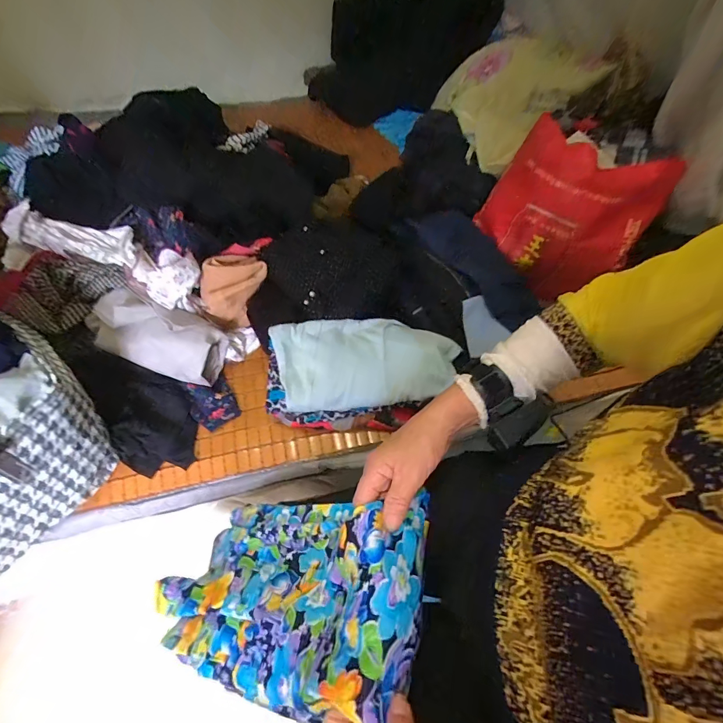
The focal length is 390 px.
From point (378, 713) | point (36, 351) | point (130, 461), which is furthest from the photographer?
point (130, 461)

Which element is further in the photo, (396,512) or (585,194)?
(585,194)

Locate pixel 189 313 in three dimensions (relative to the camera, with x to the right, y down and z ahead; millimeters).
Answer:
(-290, -81, 651)

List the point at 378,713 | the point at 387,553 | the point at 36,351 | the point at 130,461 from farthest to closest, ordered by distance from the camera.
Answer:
1. the point at 130,461
2. the point at 36,351
3. the point at 387,553
4. the point at 378,713

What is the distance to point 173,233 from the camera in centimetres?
67.6

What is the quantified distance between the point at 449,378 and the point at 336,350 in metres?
0.180

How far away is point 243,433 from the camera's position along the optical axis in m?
0.642

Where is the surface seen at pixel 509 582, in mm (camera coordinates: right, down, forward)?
(127, 190, 332)

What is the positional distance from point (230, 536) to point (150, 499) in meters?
0.151

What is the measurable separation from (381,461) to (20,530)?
480 millimetres

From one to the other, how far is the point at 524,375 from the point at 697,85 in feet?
2.104

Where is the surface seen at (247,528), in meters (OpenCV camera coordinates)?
(-0.158, 0.231, 0.534)

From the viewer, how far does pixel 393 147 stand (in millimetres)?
1174

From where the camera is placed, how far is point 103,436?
57.2 centimetres

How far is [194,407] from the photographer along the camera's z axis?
0.652m

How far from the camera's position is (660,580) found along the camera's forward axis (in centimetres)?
21.5

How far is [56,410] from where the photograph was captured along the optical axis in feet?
1.578

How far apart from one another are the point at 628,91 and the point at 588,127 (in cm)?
27.7

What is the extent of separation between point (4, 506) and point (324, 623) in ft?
1.340

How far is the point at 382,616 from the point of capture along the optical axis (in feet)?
1.106

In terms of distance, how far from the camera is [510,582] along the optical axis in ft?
1.088

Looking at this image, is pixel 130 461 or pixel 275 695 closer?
pixel 275 695
